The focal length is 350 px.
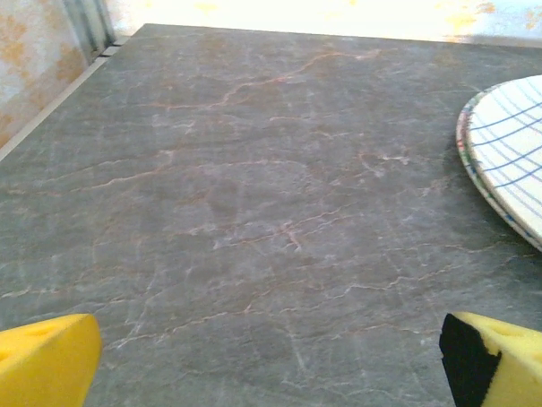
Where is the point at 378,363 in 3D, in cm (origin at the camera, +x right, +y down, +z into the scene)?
(4.9, 7.3, 16.3)

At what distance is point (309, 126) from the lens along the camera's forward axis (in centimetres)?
28.7

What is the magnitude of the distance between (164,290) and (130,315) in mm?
20

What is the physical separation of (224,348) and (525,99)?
0.291 meters

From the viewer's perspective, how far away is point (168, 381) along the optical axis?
15.6 cm

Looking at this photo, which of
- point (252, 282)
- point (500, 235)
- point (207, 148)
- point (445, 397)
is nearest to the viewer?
point (445, 397)

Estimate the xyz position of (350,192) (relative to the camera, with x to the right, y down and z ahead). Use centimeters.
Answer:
(5.3, -0.8, 23.7)

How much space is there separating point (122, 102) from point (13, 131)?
0.140m

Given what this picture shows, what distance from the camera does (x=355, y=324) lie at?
175mm

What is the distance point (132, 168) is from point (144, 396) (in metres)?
0.155

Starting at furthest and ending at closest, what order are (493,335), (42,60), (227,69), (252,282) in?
1. (42,60)
2. (227,69)
3. (252,282)
4. (493,335)

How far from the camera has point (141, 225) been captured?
216 millimetres

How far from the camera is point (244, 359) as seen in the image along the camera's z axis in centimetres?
16.3

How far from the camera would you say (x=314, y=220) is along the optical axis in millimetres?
220

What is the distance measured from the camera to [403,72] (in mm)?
350

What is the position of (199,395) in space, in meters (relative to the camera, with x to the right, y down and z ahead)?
(-0.031, 0.084, 0.152)

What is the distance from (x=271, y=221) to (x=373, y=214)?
0.210 feet

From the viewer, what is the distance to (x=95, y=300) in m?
0.182

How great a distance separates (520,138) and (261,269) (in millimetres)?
204

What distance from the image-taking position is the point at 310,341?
0.169m

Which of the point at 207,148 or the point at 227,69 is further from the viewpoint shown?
the point at 227,69

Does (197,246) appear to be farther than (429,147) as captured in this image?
No

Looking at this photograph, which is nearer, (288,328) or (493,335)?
(493,335)
